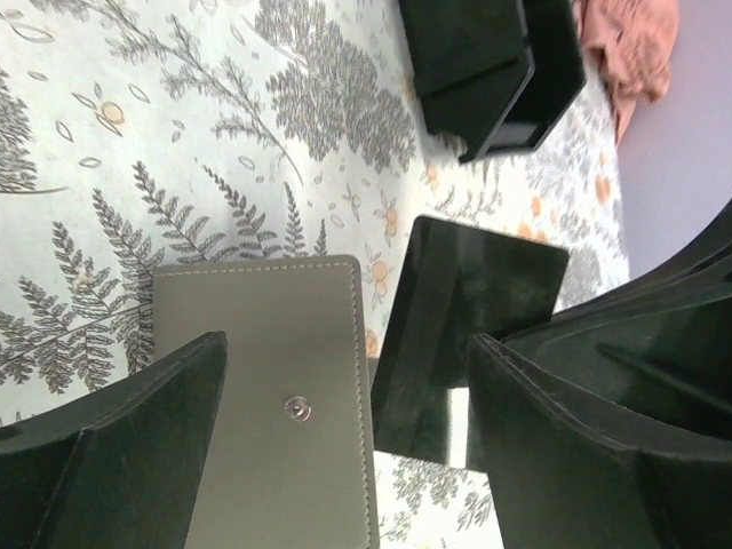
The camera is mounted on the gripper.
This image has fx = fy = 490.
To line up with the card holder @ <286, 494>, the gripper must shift left.
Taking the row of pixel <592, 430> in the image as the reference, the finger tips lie above it.
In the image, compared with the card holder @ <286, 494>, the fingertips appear higher.
